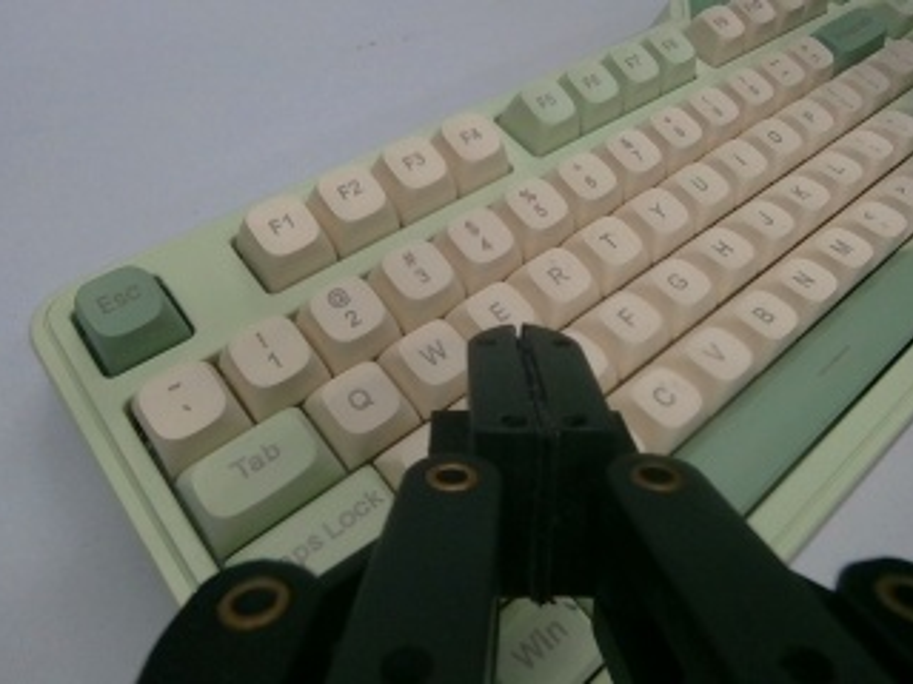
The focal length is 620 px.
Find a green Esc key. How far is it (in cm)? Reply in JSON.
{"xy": [132, 320], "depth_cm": 12.6}
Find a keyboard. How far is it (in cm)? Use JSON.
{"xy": [748, 200], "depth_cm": 17.9}
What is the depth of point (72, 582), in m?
0.131
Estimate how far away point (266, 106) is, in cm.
22.9
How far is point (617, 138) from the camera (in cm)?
17.5
